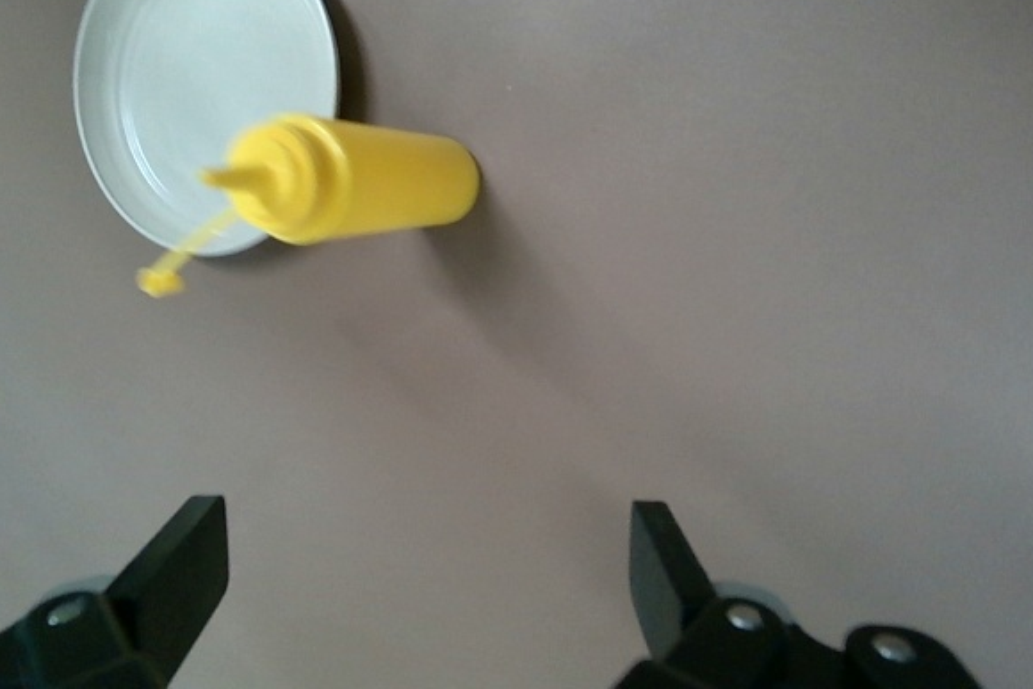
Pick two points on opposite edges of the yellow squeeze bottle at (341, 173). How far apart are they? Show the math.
True size ≈ 4.5 cm
Edge pixels: (332, 238), (349, 122)
Size in the image = √((349 − 332)² + (238 − 122)²) = 117 px
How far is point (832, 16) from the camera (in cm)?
29.4
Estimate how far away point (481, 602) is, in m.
0.38
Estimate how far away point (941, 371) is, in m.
0.29
